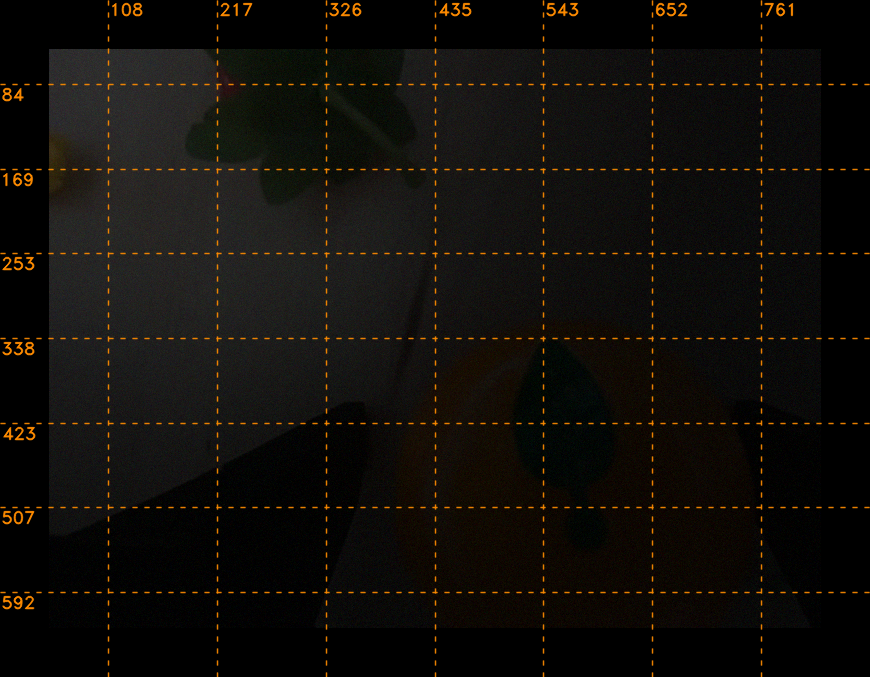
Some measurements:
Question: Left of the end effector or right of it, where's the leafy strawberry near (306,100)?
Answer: Hmm, left.

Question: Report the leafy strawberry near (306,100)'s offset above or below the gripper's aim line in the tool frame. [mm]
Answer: Jog 61 mm up.

